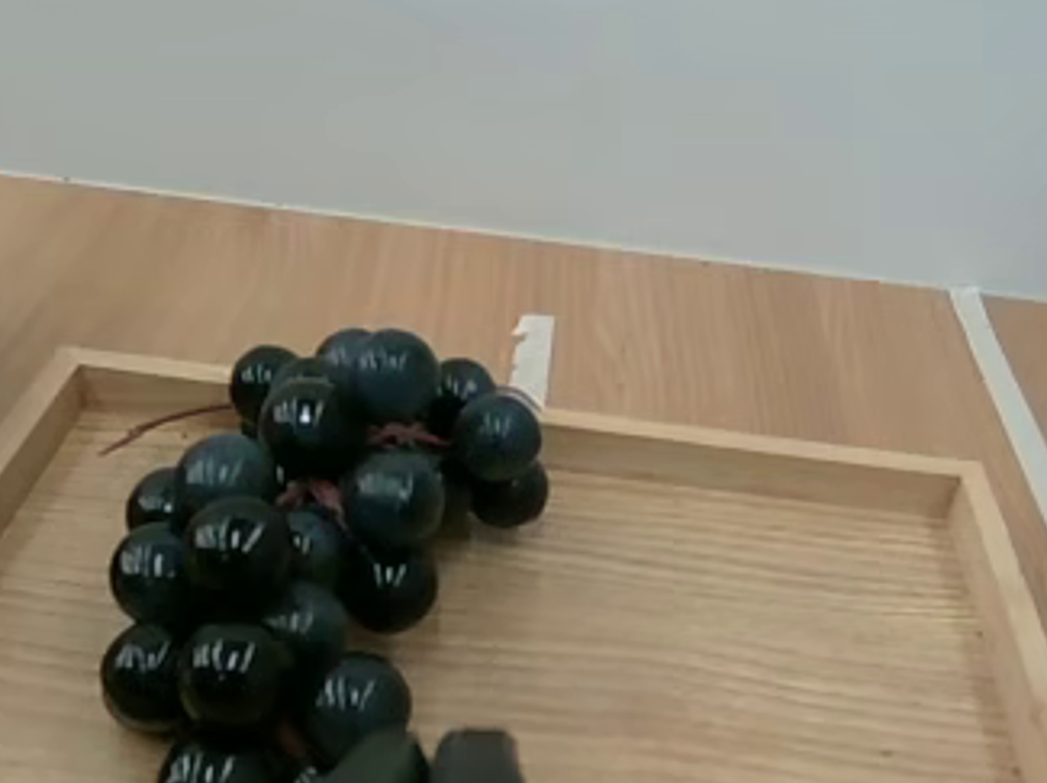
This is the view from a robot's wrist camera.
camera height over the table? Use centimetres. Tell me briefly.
It's 21.9 centimeters up.
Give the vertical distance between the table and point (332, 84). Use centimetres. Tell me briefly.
It's 5.2 centimeters up.
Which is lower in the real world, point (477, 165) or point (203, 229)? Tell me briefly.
It's point (203, 229).
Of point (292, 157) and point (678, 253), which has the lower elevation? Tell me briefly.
Point (678, 253) is lower.
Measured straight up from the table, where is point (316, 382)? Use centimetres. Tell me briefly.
It's 6.3 centimeters up.
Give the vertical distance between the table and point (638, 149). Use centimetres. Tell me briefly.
It's 4.1 centimeters up.
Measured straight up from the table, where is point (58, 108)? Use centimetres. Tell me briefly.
Its height is 3.0 centimeters.
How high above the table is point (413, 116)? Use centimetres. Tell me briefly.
It's 4.3 centimeters up.
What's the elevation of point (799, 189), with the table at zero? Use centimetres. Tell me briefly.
Its height is 3.4 centimeters.
